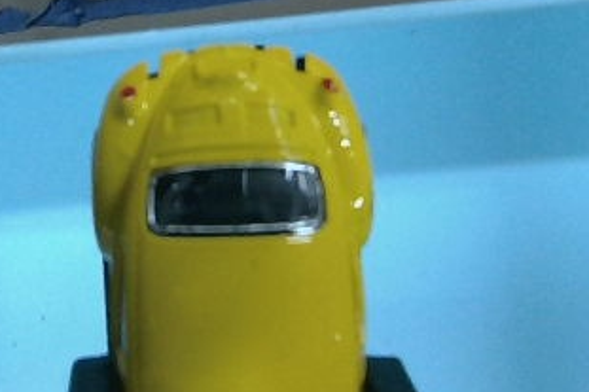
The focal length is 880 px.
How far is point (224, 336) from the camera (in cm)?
13.1
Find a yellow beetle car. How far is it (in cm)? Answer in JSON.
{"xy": [233, 196], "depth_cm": 13.2}
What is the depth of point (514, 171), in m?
0.323
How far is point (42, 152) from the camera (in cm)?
32.8
